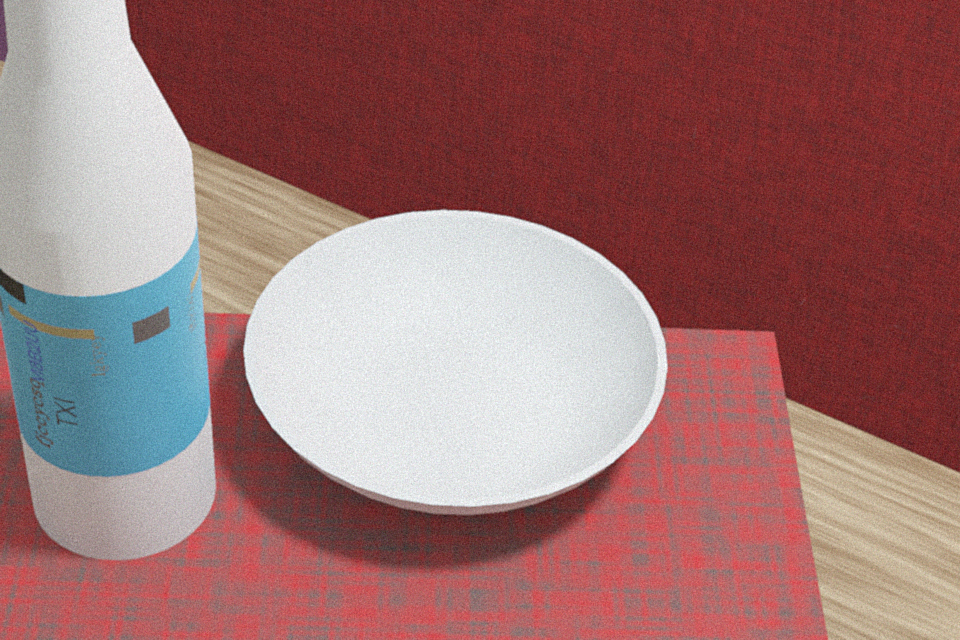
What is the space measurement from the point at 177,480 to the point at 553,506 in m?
0.126

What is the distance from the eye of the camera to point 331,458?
60.3 cm

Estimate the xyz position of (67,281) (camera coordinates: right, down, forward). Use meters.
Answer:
(-0.114, -0.011, 0.502)

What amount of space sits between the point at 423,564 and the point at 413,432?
5.5 centimetres

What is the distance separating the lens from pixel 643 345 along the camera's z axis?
0.629m

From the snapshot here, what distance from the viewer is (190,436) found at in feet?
1.858

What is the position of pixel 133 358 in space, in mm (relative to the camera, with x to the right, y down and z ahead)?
(-100, 11, 527)

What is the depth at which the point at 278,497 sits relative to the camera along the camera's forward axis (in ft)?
1.992

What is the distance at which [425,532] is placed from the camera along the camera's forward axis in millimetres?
599

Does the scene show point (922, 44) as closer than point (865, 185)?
Yes

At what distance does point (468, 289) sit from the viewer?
2.193ft

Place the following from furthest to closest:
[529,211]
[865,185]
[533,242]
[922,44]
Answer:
1. [529,211]
2. [865,185]
3. [922,44]
4. [533,242]

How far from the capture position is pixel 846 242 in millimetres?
1051

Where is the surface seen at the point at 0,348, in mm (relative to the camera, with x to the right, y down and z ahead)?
(-172, 10, 652)

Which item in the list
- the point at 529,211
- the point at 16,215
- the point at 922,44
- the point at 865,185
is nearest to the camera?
the point at 16,215

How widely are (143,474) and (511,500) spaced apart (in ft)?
0.374

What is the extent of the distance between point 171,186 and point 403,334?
0.572 feet

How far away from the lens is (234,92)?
1252 millimetres

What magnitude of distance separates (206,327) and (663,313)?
0.542 meters

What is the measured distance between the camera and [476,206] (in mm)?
1193

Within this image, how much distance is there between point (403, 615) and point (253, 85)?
0.722 meters

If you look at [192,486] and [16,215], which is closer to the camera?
[16,215]
